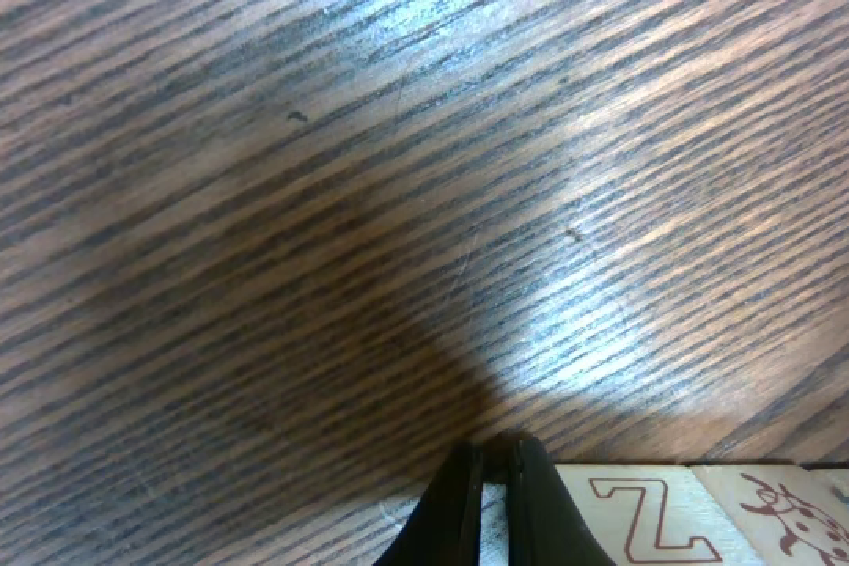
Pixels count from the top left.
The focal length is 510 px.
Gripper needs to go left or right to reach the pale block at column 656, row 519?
right

